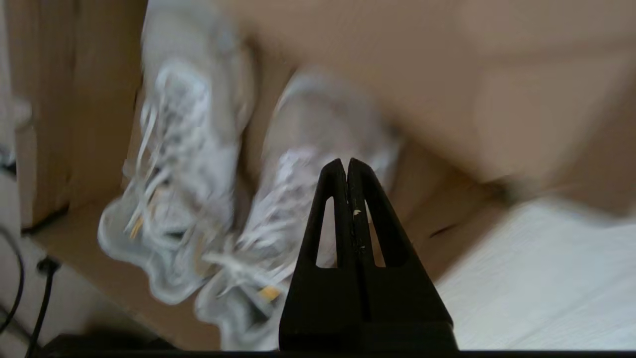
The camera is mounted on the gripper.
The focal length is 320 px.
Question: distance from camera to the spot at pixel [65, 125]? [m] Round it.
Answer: Approximately 0.28 m.

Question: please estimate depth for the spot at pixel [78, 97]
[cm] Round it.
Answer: I'd say 27 cm.

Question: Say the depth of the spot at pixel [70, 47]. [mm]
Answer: Approximately 253 mm.

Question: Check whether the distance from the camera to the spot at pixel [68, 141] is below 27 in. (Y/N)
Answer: Y

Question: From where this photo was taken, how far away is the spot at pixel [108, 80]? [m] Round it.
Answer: It's about 0.28 m away.

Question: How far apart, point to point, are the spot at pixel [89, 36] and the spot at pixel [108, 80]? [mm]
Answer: Close to 37 mm.

